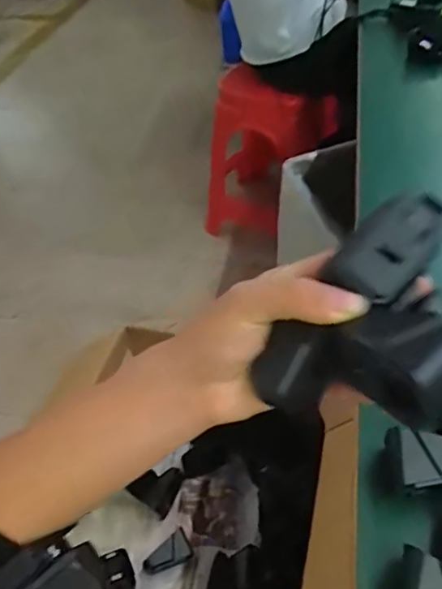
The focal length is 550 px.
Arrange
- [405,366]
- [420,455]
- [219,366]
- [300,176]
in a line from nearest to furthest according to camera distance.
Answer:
[405,366]
[219,366]
[420,455]
[300,176]

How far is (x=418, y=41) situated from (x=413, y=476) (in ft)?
2.715

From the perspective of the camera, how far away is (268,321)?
0.285 meters

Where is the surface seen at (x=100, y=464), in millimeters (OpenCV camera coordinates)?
(-68, 97, 317)

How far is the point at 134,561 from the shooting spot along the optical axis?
802 mm

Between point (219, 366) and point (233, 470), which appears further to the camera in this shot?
point (233, 470)

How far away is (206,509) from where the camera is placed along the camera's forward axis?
2.727 ft

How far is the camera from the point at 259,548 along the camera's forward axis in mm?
736

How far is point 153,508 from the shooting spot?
0.833 metres

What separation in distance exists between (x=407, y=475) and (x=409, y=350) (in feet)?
0.521

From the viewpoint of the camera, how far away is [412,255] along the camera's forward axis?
0.886ft

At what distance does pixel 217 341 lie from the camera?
29.0cm

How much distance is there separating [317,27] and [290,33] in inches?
3.71

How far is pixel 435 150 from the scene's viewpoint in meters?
0.870

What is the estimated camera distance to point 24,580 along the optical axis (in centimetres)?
31.0

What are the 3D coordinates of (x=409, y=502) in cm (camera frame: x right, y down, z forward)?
(13.0, 14.4, 37.3)

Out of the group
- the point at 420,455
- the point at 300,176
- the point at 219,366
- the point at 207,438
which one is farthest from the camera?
the point at 300,176

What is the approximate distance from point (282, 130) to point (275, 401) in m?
1.489

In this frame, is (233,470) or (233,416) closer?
(233,416)

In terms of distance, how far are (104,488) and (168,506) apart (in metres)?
0.556

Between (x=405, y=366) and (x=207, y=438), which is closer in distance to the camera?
(x=405, y=366)

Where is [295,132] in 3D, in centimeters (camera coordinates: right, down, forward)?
(22.6, -48.8, 164.9)
